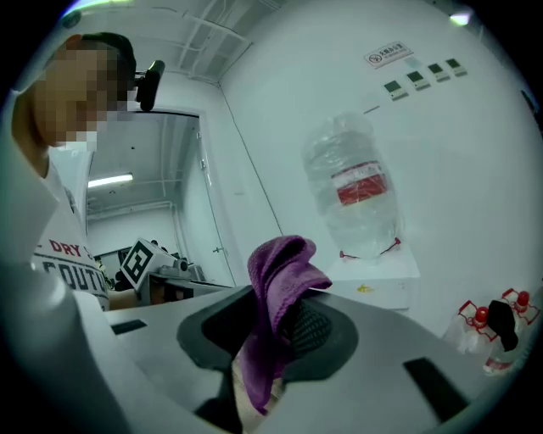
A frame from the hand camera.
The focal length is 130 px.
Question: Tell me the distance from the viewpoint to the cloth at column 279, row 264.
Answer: roughly 9.0 cm

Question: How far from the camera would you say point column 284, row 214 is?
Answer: roughly 78.4 cm

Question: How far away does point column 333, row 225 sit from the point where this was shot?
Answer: roughly 38.3 cm

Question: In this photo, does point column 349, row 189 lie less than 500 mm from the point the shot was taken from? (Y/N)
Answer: Y

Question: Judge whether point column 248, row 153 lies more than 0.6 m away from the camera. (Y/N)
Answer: Y

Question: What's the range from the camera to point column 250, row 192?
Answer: roughly 96.8 cm

